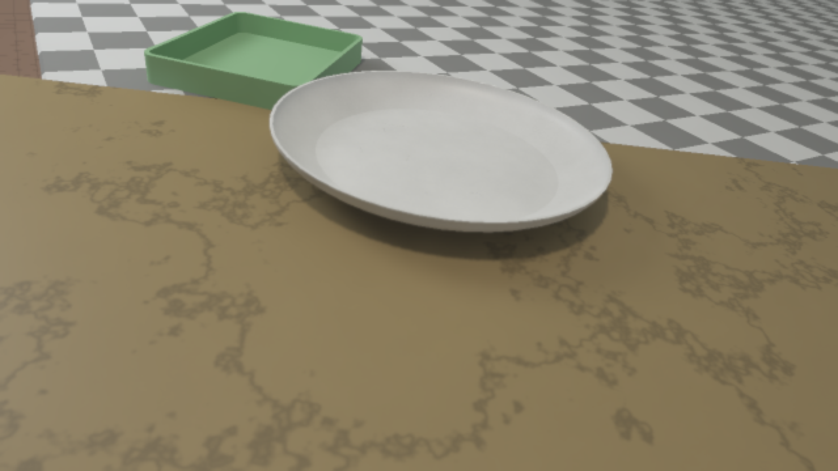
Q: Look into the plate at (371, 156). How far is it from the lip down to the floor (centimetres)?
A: 1.4
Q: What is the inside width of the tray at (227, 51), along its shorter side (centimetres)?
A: 8.6
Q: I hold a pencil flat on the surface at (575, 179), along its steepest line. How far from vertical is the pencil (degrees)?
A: 64
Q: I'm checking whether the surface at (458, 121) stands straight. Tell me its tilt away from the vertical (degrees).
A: 89
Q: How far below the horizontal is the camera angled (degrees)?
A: 34
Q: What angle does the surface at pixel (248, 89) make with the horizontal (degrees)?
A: 90
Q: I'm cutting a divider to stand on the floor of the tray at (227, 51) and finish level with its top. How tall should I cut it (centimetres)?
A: 1.3
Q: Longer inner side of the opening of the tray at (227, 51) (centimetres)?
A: 10.6
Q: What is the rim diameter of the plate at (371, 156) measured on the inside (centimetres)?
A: 15.2
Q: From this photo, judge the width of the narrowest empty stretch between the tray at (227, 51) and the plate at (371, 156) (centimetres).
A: 0.5
